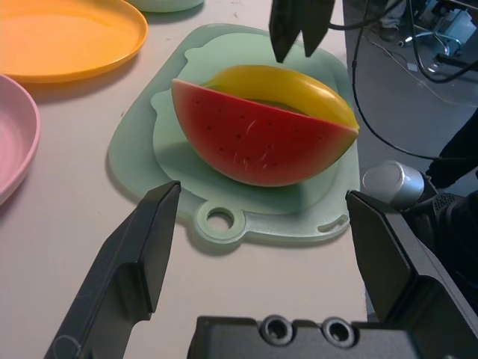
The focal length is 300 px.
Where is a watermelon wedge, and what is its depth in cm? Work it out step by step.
Location: (261, 145)
Endpoints: (179, 122), (331, 164)
Size in pixels = sqrt((331 - 179)^2 + (164 - 122)^2) = 158 px
Actual size: about 10.6 cm
Distance from the camera = focal length * actual size / size in pixels = 300 * 10.6 / 158 = 20.1 cm
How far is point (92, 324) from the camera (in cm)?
6.4
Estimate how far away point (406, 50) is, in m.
2.74
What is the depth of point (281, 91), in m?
0.27
